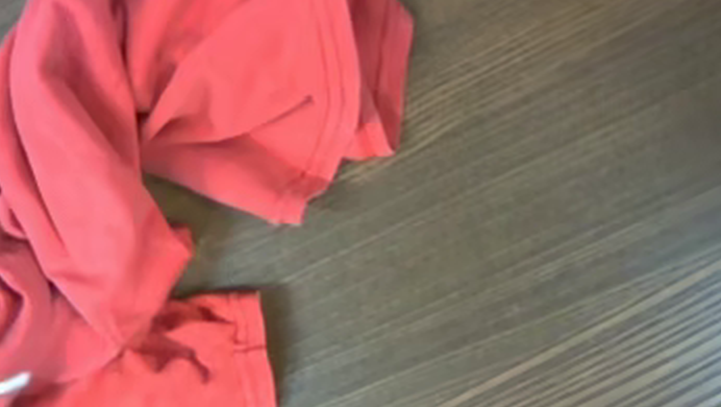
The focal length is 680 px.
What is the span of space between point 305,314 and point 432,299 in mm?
66

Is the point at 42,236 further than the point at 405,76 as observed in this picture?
No

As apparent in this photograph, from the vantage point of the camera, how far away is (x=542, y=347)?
338mm

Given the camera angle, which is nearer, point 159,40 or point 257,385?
point 159,40

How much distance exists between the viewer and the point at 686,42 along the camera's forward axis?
32.8 centimetres

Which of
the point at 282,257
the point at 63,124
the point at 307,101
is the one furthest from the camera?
the point at 282,257

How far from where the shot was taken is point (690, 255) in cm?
32.9

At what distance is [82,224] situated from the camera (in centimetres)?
30.4

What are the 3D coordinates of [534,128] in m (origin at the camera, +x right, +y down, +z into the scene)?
(0.088, -0.038, 0.337)

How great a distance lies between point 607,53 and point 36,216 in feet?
0.922

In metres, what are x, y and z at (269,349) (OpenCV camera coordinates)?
(-0.046, 0.075, 0.352)

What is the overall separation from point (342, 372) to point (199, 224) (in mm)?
106

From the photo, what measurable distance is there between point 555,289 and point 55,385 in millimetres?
250

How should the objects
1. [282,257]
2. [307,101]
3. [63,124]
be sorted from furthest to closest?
[282,257] → [307,101] → [63,124]

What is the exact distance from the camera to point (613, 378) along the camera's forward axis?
335 mm

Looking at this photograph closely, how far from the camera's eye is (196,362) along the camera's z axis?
1.090 ft

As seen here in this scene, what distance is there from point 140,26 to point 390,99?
0.120m

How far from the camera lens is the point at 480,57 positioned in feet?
1.112

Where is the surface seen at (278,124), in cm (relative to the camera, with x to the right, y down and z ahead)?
(-4.0, -3.9, 33.3)

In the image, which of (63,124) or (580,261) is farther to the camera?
(580,261)

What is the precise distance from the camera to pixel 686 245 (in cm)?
33.0

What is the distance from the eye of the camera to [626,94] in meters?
0.332

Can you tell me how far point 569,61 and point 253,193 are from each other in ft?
0.559
